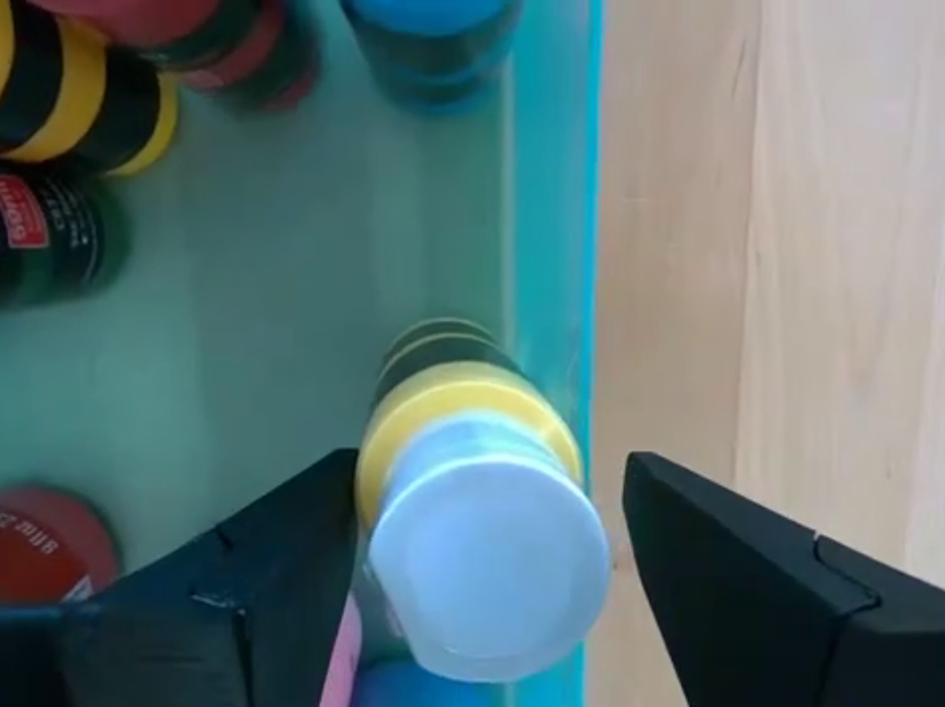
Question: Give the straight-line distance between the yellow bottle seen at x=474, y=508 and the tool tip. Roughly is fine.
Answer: 4 cm

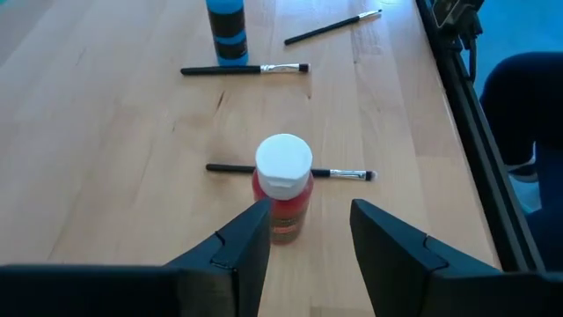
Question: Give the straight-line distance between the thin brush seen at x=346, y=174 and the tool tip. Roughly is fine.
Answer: 14 cm

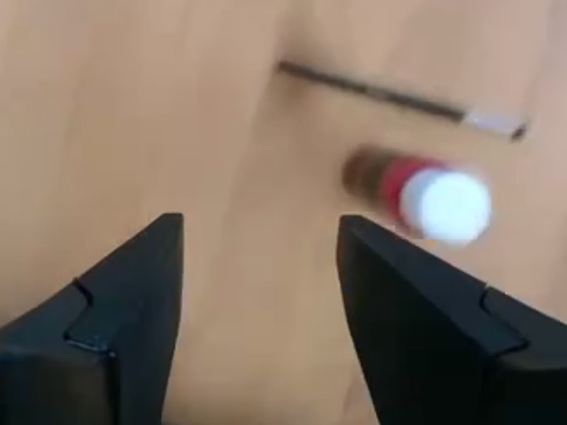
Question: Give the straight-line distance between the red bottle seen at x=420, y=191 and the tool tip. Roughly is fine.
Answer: 12 cm

